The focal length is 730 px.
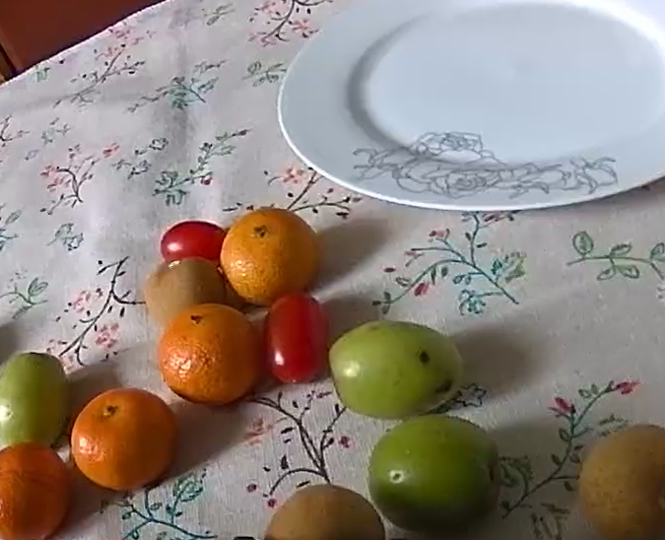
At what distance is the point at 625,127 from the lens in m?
0.266

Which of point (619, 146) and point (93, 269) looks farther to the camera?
point (93, 269)

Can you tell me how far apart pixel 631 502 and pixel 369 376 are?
0.078 metres

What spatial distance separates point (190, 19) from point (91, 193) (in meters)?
0.155

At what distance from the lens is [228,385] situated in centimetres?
21.9

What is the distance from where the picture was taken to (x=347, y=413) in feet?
0.701

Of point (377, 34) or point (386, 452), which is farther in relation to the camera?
point (377, 34)

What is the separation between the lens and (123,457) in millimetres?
204

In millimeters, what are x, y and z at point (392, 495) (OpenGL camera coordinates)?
(15, -54, -170)

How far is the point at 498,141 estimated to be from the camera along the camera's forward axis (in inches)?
11.00

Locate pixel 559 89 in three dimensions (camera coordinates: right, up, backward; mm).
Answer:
(95, 78, -294)

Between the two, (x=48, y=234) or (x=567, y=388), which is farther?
(x=48, y=234)

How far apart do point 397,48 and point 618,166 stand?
0.144m

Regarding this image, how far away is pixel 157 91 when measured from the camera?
39.7 cm

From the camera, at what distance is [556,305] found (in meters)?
0.221

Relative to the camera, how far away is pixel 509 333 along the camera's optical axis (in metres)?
0.219

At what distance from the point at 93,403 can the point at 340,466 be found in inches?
3.10

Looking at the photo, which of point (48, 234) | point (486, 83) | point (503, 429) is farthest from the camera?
point (48, 234)

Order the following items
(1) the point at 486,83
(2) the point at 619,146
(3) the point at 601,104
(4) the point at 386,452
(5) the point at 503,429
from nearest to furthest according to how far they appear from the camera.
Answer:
(4) the point at 386,452 → (5) the point at 503,429 → (2) the point at 619,146 → (3) the point at 601,104 → (1) the point at 486,83

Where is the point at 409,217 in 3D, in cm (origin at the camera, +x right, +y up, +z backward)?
(2.8, 1.9, -26.4)

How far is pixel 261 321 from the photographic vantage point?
0.246 m

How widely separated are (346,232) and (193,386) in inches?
3.32

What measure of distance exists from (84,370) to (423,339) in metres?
0.133
